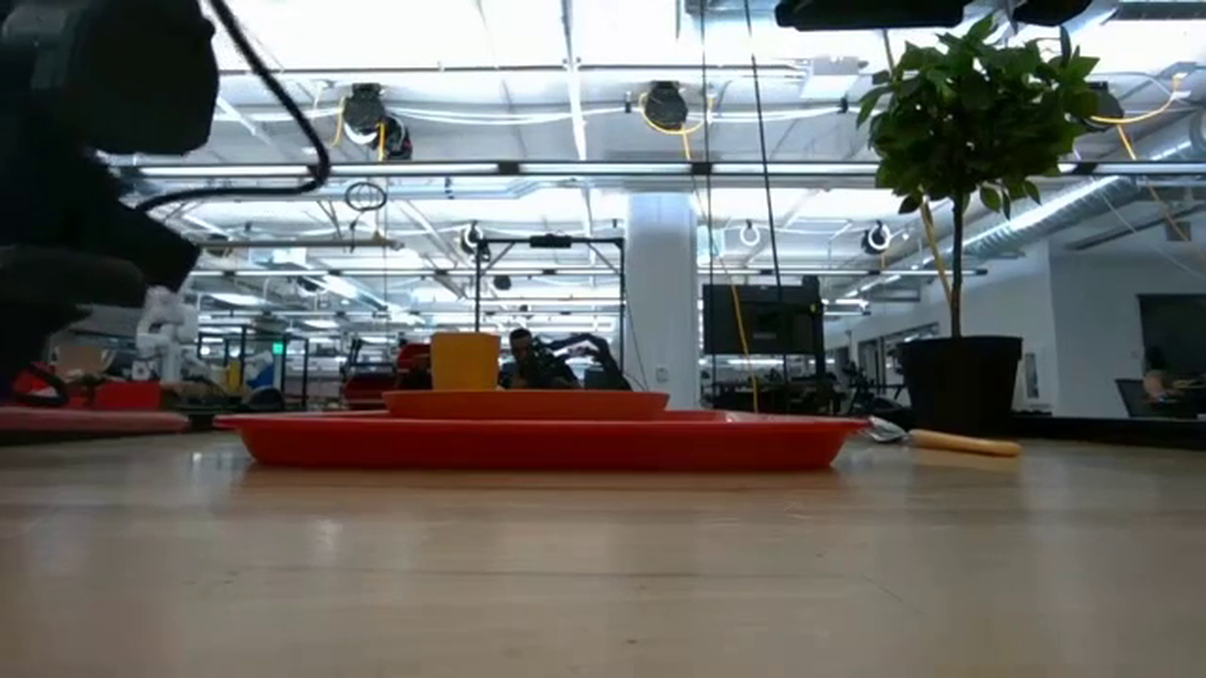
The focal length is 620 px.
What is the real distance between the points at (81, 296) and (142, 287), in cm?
2.3
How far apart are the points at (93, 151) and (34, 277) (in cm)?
10.6
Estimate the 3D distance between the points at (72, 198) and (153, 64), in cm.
9.9
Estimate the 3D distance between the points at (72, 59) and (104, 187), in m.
0.090
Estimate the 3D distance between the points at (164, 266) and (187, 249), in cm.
1.5
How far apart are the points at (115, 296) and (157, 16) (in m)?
0.123
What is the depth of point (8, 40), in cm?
28.2
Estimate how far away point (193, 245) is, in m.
0.360
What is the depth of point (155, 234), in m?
0.342
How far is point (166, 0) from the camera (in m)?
0.267
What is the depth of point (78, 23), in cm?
24.3
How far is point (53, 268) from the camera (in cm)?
25.3
